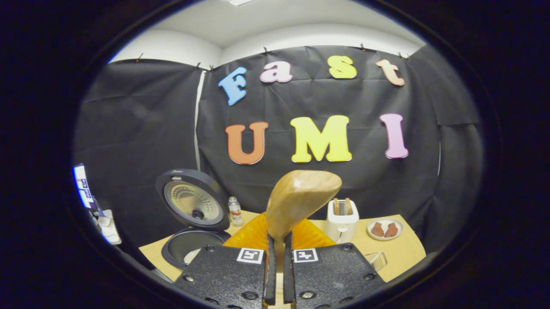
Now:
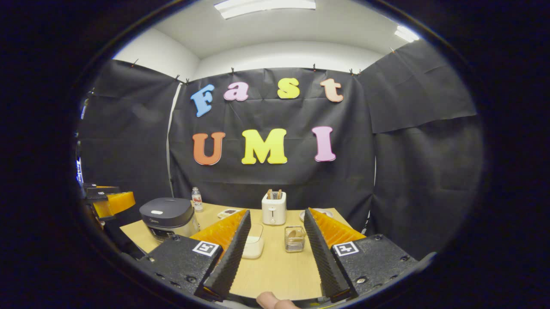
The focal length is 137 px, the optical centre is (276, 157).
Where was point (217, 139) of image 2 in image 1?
[258, 131]
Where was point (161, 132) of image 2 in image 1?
[187, 128]
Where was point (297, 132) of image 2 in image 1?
[361, 120]
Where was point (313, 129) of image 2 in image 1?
[381, 117]
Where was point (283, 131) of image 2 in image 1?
[345, 119]
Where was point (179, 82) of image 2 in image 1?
[202, 70]
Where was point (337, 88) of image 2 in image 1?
[395, 70]
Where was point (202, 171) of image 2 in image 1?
[241, 172]
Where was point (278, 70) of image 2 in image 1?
[323, 48]
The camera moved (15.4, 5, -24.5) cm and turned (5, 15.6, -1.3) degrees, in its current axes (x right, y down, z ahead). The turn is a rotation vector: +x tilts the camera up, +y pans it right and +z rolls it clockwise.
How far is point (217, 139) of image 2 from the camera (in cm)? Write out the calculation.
In image 1: (258, 131)
Lens distortion: small
Corrected for the turn = (258, 131) rotated by (-5, -15.6, 1.3) degrees = (219, 141)
Parallax in x = 219 − 217 = 2 px, too small to triangulate
Estimated depth ≈ 108.2 cm
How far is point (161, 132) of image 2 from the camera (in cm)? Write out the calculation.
In image 1: (187, 128)
Lens distortion: too large to triangulate
Estimated depth ≈ 92.1 cm
